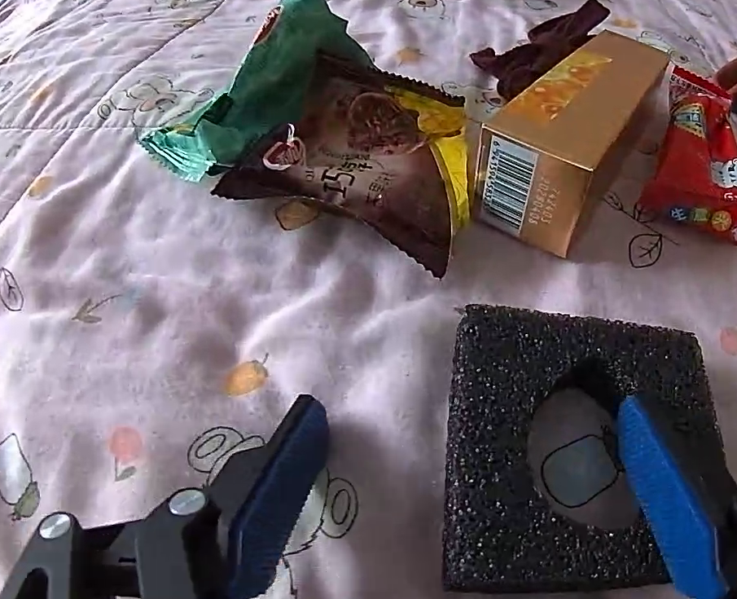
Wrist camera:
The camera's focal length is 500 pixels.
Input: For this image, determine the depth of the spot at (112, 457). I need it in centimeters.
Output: 11.3
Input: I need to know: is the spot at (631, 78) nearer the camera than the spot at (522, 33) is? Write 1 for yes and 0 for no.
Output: 1
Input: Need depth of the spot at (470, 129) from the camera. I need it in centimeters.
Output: 19.4
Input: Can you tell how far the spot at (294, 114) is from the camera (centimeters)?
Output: 16.7
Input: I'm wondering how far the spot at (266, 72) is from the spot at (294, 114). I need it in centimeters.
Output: 2.0
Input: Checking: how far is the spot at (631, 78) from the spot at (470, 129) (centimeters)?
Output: 6.9
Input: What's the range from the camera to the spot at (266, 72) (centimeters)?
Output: 16.6
